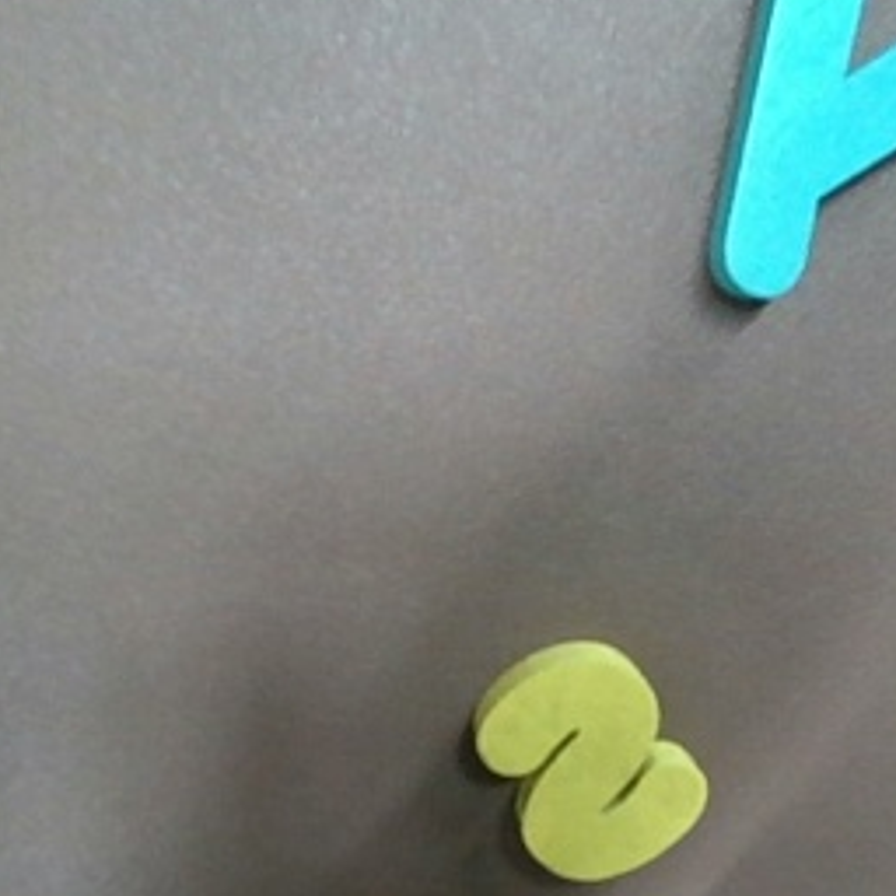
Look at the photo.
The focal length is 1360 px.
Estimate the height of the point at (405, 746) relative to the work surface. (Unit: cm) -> 0.0 cm
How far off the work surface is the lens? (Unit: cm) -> 14.1 cm
